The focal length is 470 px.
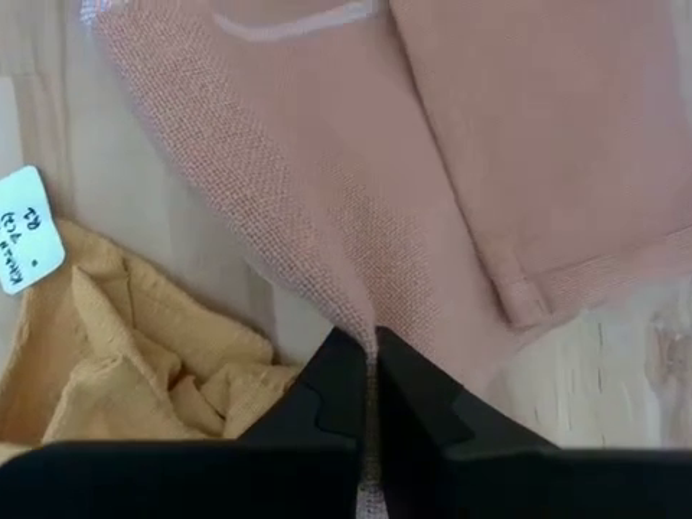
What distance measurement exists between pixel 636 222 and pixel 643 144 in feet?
0.12

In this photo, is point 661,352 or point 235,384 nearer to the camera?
point 235,384

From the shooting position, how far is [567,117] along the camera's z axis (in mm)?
212

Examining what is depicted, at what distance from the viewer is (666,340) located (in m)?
0.23

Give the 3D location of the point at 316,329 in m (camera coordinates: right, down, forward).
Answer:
(-0.014, 0.033, 0.218)

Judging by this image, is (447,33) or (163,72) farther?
(447,33)

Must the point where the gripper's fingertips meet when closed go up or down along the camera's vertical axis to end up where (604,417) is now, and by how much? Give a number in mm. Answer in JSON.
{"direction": "down", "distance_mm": 59}

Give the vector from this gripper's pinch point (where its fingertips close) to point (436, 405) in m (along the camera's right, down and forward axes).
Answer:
(0.009, 0.002, -0.041)

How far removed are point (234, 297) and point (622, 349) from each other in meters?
0.19

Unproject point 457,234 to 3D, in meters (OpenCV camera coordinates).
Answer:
(0.047, -0.011, 0.202)

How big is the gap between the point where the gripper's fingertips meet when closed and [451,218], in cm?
10.7

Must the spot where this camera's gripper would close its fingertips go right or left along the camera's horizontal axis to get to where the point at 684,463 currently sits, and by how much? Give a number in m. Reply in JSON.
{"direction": "right", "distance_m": 0.021}

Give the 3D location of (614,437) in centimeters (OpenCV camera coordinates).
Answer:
(13.3, 8.8, 23.7)

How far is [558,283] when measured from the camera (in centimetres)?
21.5

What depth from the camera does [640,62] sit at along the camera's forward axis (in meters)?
0.21

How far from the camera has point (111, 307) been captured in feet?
0.61

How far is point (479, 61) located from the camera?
0.21 meters

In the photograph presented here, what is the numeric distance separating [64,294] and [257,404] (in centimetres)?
9.6

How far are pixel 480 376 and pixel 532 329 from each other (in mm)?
34

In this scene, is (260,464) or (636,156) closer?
(260,464)

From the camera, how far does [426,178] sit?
19.7cm

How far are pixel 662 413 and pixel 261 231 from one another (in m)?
0.23

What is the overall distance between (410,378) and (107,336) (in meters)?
0.15

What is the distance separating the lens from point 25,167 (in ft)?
0.65

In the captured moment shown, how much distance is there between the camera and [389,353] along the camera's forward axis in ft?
0.29

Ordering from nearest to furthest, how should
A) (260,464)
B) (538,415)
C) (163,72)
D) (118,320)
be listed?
(260,464) → (163,72) → (118,320) → (538,415)

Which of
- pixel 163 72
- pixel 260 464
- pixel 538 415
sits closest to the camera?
pixel 260 464
